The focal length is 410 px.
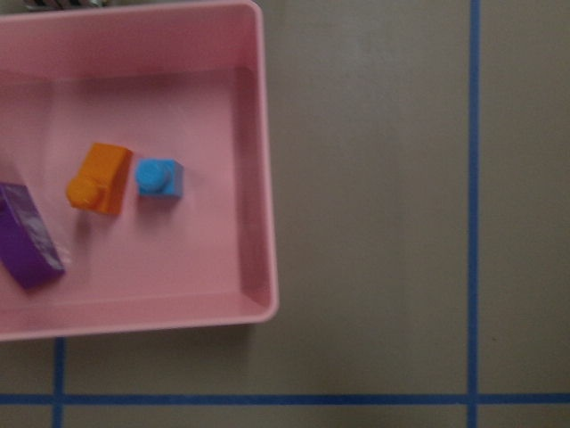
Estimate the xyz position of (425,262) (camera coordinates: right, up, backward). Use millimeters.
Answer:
(135, -48, -399)

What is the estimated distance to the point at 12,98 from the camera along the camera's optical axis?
402mm

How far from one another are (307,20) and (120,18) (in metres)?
0.18

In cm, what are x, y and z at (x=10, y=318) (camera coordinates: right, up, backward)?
(-24.0, -9.2, -35.6)

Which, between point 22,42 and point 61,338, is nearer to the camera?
point 22,42

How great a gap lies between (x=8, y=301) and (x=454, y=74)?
487 mm

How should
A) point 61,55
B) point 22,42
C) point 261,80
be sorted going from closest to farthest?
point 261,80, point 22,42, point 61,55

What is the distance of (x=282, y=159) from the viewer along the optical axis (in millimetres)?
402

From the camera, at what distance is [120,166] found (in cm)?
37.4

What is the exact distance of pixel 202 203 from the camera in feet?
1.30

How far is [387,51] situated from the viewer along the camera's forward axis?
1.346 feet

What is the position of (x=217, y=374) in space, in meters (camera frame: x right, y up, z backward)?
(-0.065, -0.154, -0.390)

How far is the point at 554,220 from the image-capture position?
40.4 cm

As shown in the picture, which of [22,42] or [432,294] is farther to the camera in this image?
[432,294]

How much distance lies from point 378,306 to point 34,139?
0.37m

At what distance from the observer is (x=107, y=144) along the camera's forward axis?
1.312 ft

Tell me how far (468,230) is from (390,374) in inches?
6.24

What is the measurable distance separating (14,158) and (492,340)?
1.621ft

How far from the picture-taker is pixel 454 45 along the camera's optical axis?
412 mm

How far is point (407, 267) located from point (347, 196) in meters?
0.09

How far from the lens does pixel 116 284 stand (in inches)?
15.47

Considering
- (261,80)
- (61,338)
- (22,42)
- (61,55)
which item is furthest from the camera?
(61,338)

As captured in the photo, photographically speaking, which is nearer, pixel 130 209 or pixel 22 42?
pixel 22 42
